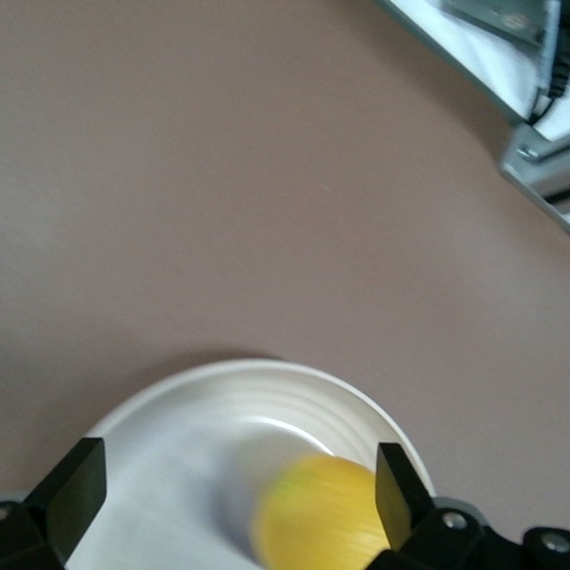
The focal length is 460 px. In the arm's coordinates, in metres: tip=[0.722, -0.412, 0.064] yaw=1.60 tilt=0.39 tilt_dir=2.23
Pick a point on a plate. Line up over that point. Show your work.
Plate: at (184, 422)
Spot straight below the gripper: (212, 437)
Error right in the image ≈ -0.013 m
Error up in the image ≈ 0.008 m
Image right, in the arm's axes = (cos(yaw), sin(yaw)) = (cos(1.60), sin(1.60)) = (-0.029, 1.000)
Image up, in the arm's axes = (-sin(yaw), cos(yaw)) = (-1.000, -0.029)
Move = error right * image right + error up * image up = -0.013 * (-0.029, 1.000) + 0.008 * (-1.000, -0.029) = (-0.008, -0.013) m
Goal = tip + move = (0.722, -0.412) + (-0.008, -0.013) = (0.714, -0.425) m
Distance to move = sqrt((-0.008)^2 + (-0.013)^2) = 0.015 m
Lined up already (within 0.02 m)? 0.015 < 0.02, so yes
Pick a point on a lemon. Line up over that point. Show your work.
Lemon: at (321, 519)
Spot straight below the gripper: (212, 437)
Error right in the image ≈ 0.033 m
Error up in the image ≈ -0.026 m
Image right, in the arm's axes = (cos(yaw), sin(yaw)) = (cos(1.60), sin(1.60)) = (-0.029, 1.000)
Image up, in the arm's axes = (-sin(yaw), cos(yaw)) = (-1.000, -0.029)
Move = error right * image right + error up * image up = 0.033 * (-0.029, 1.000) + (-0.026) * (-1.000, -0.029) = (0.025, 0.034) m
Goal = tip + move = (0.722, -0.412) + (0.025, 0.034) = (0.747, -0.378) m
Distance to move = sqrt(0.025^2 + 0.034^2) = 0.042 m
Lined up already (within 0.02 m)? 0.042 >= 0.02, so no
